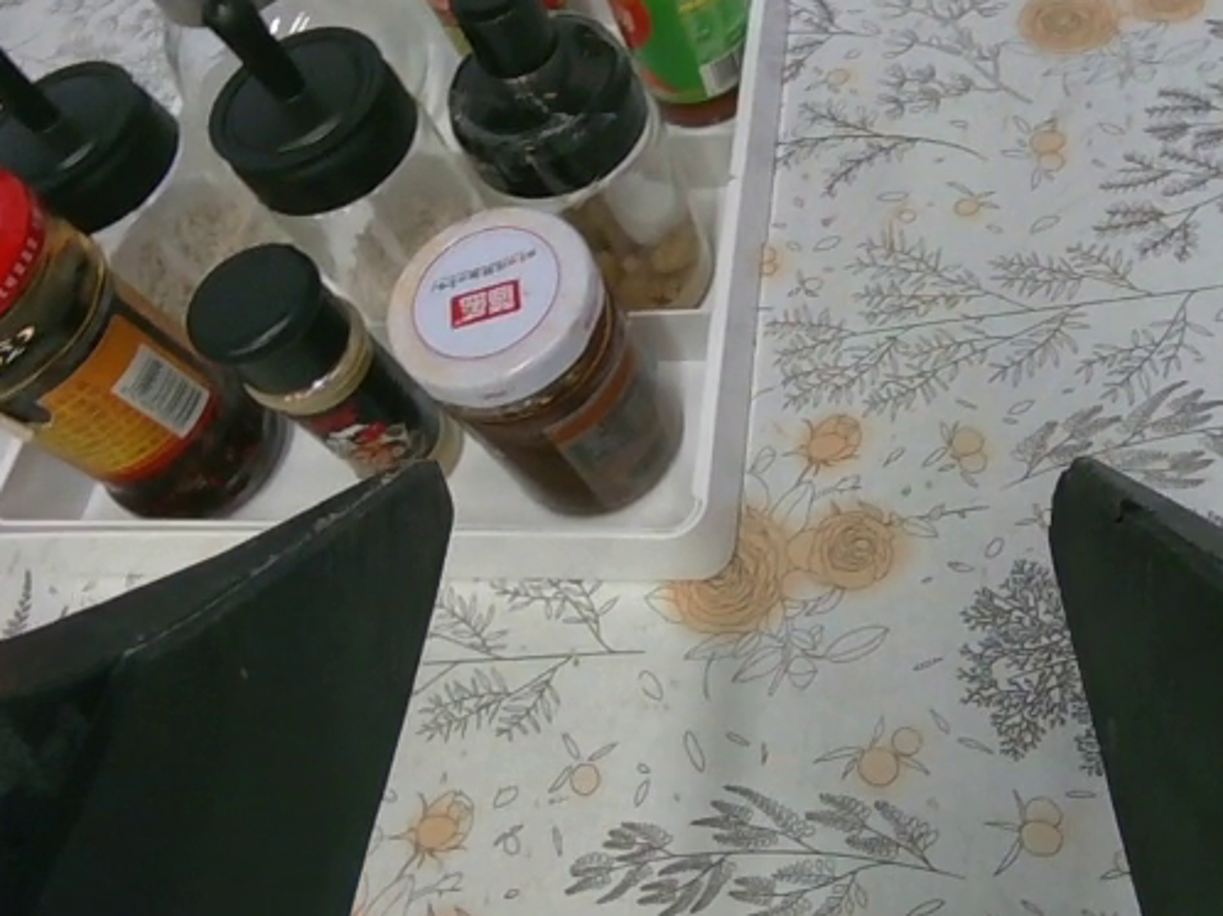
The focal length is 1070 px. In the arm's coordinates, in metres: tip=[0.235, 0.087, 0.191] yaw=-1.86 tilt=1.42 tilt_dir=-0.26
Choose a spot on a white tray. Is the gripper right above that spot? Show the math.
White tray: at (47, 512)
Spot straight below the gripper: (888, 746)
Offset right in the image ≈ -0.306 m
Offset up in the image ≈ 0.092 m
Image right, in the arm's axes = (cos(yaw), sin(yaw)) = (cos(-1.86), sin(-1.86)) = (-0.285, -0.958)
Image up, in the arm's axes = (-sin(yaw), cos(yaw)) = (0.958, -0.285)
Move = offset right · image right + offset up · image up = -0.306 · (-0.285, -0.958) + 0.092 · (0.958, -0.285) = (0.175, 0.267) m
Goal = tip + move = (0.235, 0.087) + (0.175, 0.267) = (0.410, 0.354) m
Length of the move = √(0.175² + 0.267²) = 0.319 m
Lined up (within 0.02 m)? 0.319 ≥ 0.02, so no
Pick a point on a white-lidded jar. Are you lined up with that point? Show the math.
White-lidded jar: at (512, 342)
Spot straight below the gripper: (888, 746)
Offset right in the image ≈ -0.085 m
Offset up in the image ≈ 0.089 m
Image right, in the arm's axes = (cos(yaw), sin(yaw)) = (cos(-1.86), sin(-1.86)) = (-0.285, -0.958)
Image up, in the arm's axes = (-sin(yaw), cos(yaw)) = (0.958, -0.285)
Move = offset right · image right + offset up · image up = -0.085 · (-0.285, -0.958) + 0.089 · (0.958, -0.285) = (0.109, 0.056) m
Goal = tip + move = (0.235, 0.087) + (0.109, 0.056) = (0.344, 0.143) m
Length of the move = √(0.109² + 0.056²) = 0.123 m
Lined up (within 0.02 m)? 0.123 ≥ 0.02, so no
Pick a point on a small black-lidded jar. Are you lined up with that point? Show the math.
Small black-lidded jar: at (273, 327)
Spot straight below the gripper: (888, 746)
Offset right in the image ≈ -0.153 m
Offset up in the image ≈ 0.097 m
Image right, in the arm's axes = (cos(yaw), sin(yaw)) = (cos(-1.86), sin(-1.86)) = (-0.285, -0.958)
Image up, in the arm's axes = (-sin(yaw), cos(yaw)) = (0.958, -0.285)
Move = offset right · image right + offset up · image up = -0.153 · (-0.285, -0.958) + 0.097 · (0.958, -0.285) = (0.137, 0.119) m
Goal = tip + move = (0.235, 0.087) + (0.137, 0.119) = (0.372, 0.206) m
Length of the move = √(0.137² + 0.119²) = 0.181 m
Lined up (within 0.02 m)? 0.181 ≥ 0.02, so no
